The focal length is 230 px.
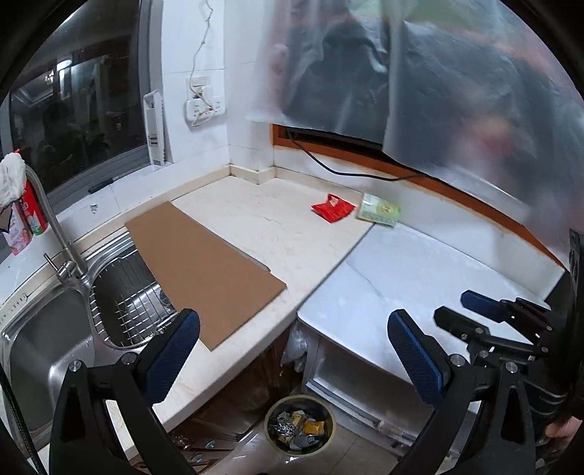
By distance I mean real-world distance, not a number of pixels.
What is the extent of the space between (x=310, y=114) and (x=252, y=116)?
0.504ft

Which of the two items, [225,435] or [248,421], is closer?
[225,435]

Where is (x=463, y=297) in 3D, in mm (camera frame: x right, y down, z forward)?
(169, 50, 169)

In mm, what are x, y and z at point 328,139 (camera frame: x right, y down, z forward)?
(110, -315, 601)

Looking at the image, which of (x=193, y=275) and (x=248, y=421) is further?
(x=248, y=421)

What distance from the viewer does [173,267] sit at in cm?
40.3

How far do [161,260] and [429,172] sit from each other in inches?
22.53

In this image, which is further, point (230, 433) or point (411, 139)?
point (230, 433)

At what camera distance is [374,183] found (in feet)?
1.811

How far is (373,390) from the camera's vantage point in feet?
1.292

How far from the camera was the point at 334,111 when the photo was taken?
0.463 metres

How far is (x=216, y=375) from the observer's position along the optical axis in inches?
10.03

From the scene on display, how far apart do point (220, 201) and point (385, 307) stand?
518 mm

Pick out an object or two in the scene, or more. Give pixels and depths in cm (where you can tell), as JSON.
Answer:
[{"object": "round waste bin", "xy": [299, 428], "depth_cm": 65.6}, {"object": "steel sink", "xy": [39, 351]}, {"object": "crumpled red wrapper", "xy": [332, 211], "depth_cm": 55.8}, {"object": "brown cardboard sheet", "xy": [204, 267], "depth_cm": 40.4}, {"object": "kitchen worktop", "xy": [277, 234], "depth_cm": 50.3}]

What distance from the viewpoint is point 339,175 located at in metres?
0.613

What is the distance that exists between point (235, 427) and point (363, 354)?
1.623ft

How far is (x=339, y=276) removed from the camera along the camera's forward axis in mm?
405

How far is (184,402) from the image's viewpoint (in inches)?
8.61
